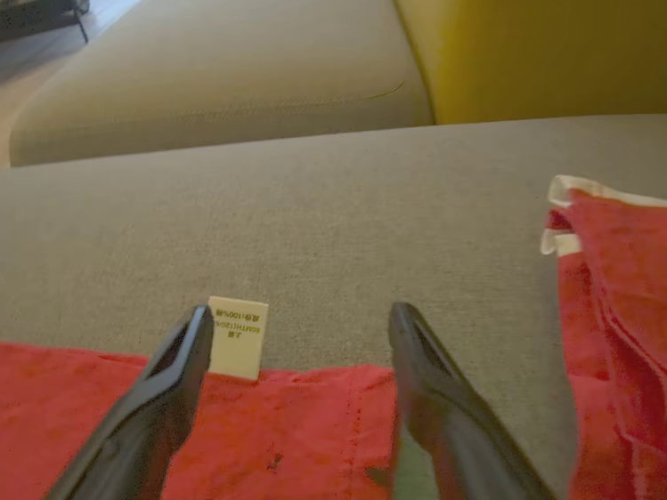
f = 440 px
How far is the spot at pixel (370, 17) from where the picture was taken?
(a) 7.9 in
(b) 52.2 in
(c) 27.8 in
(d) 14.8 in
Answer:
c
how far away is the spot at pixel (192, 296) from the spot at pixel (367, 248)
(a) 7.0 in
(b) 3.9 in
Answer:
b
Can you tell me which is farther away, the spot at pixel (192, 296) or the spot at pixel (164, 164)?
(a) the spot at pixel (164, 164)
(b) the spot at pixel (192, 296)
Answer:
a
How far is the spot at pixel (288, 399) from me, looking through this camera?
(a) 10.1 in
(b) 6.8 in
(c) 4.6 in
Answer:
b
